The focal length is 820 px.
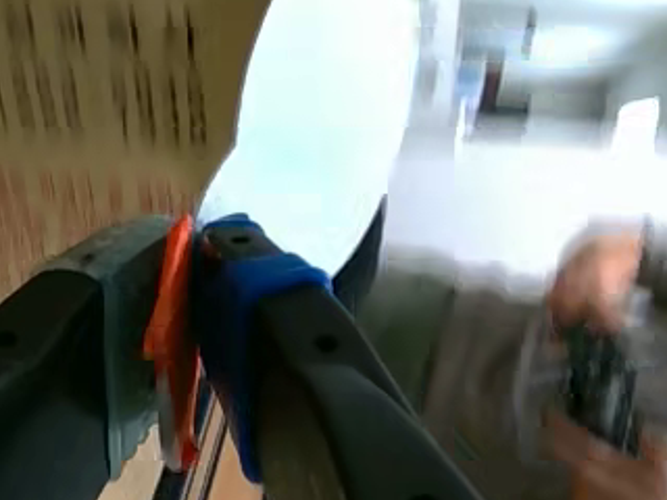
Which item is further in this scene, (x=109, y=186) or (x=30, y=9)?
(x=109, y=186)

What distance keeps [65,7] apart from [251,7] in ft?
0.114

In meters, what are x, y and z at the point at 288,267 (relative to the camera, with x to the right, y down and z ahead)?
(-0.005, 0.002, 0.091)

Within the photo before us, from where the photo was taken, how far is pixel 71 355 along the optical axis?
0.082m

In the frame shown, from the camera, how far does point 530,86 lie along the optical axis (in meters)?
2.481

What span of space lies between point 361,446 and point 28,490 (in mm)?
32

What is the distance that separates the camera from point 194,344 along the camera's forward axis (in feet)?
0.341

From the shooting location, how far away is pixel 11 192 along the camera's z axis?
17.0 cm

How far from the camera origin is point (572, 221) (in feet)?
8.030

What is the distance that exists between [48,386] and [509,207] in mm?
2458

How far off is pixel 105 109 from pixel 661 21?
8.314 ft

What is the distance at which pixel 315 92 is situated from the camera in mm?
155

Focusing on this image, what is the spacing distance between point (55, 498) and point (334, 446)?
32 millimetres

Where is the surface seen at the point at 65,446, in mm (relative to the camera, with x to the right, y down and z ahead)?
(-28, 20, 82)

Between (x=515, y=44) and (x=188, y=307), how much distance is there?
2.532 meters

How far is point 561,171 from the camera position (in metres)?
2.437

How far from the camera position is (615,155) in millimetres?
2406

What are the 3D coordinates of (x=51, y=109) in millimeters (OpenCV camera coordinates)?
(-55, -27, 155)

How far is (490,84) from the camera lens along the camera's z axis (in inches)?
98.62
